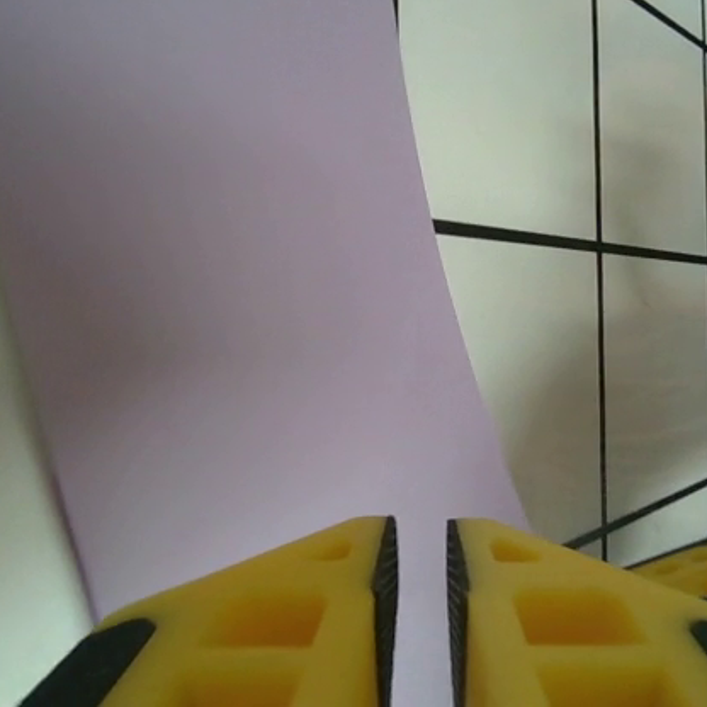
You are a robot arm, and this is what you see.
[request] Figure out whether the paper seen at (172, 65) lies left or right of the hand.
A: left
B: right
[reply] A
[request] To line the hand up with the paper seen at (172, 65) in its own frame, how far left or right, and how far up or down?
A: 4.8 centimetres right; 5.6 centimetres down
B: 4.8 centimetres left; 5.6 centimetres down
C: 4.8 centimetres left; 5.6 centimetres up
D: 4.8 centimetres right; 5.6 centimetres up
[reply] C
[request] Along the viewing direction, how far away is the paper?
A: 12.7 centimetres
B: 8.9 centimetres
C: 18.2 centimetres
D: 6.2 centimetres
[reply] A
